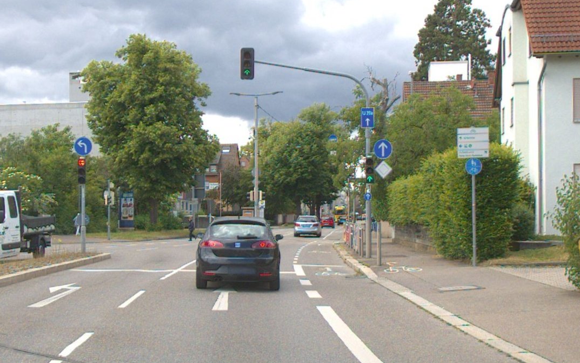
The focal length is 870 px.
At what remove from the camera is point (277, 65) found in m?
28.9

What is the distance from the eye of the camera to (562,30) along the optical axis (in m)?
30.4

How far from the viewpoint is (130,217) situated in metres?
75.7

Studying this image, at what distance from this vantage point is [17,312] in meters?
13.4

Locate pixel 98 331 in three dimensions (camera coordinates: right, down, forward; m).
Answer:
(-2.52, 1.88, 11.35)

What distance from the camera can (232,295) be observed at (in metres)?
16.5

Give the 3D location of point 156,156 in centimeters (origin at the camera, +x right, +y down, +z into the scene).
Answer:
(-1026, -187, 6660)

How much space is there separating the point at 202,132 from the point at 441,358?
6128 cm

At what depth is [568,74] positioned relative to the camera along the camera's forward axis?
29703mm

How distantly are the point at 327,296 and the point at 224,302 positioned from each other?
2248 millimetres

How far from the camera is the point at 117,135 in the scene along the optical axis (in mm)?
67928

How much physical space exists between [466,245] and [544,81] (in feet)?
28.3

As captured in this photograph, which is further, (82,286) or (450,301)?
(82,286)

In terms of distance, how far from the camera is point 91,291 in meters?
17.0

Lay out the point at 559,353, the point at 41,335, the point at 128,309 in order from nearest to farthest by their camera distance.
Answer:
the point at 559,353
the point at 41,335
the point at 128,309

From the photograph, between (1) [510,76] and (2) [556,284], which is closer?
(2) [556,284]

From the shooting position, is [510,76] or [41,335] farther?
[510,76]

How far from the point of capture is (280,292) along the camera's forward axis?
56.8ft

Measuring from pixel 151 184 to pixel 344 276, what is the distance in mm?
45019

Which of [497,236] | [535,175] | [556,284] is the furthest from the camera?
[535,175]

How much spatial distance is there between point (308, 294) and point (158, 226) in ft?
172

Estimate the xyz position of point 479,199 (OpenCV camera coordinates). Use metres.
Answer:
(5.05, 0.47, 23.51)

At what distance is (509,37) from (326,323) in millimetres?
25206
